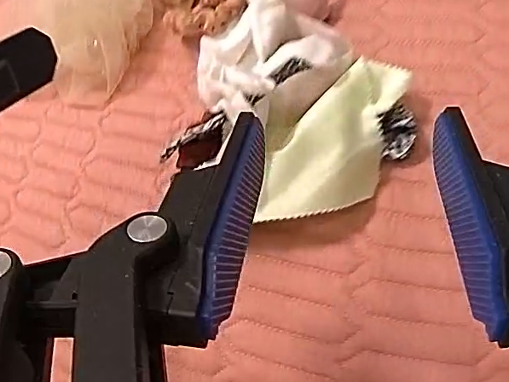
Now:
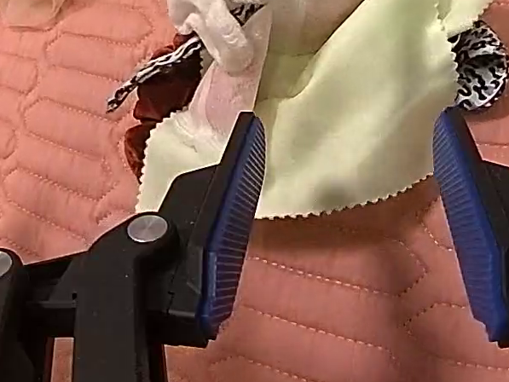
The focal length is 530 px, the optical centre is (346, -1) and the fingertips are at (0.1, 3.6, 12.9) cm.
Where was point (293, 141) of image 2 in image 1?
[280, 176]
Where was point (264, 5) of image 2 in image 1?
[265, 96]
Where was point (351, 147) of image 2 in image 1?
[315, 179]
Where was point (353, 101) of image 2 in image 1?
[316, 151]
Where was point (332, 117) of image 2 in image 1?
[303, 161]
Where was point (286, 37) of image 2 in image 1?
[278, 116]
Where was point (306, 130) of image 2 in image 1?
[287, 169]
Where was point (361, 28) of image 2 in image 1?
[322, 109]
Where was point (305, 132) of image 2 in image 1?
[287, 171]
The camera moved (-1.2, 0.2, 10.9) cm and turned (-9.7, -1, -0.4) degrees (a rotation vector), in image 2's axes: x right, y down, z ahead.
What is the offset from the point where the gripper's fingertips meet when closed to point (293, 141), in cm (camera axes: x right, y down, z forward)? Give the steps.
Same point in image 1: (280, 176)
Lens distortion: too large to triangulate
Depth ~ 14.6 cm
Right of the camera = (x - centre x) * depth / focal length = (293 - 346) * 14.6 / 530 = -1.5 cm
Down from the camera = (y - centre y) * depth / focal length = (141 - (-1)) * 14.6 / 530 = 3.9 cm
Offset = (right, down, depth) - fingertips = (-1.5, 3.9, 14.6) - (0.1, 3.6, 12.9) = (-1.6, 0.3, 1.7) cm
Between the fingers? no
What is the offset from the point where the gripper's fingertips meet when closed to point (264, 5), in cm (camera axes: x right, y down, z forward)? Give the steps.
Same point in image 1: (265, 96)
Lens distortion: too large to triangulate
Depth ~ 14.5 cm
Right of the camera = (x - centre x) * depth / focal length = (264 - 346) * 14.5 / 530 = -2.2 cm
Down from the camera = (y - centre y) * depth / focal length = (5 - (-1)) * 14.5 / 530 = 0.2 cm
Offset = (right, down, depth) - fingertips = (-2.2, 0.2, 14.5) - (0.1, 3.6, 12.9) = (-2.3, -3.4, 1.6) cm
Between the fingers? no
